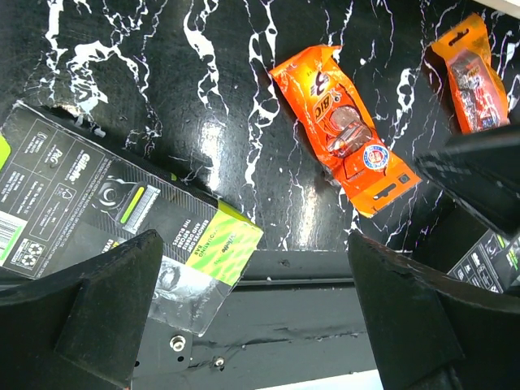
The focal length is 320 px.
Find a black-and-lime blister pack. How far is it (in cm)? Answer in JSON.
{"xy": [76, 198], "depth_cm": 19.8}
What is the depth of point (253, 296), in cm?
32.2
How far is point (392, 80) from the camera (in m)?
0.322
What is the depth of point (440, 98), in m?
0.350
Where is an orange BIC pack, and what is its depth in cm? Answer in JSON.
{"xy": [323, 99], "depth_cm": 28.6}
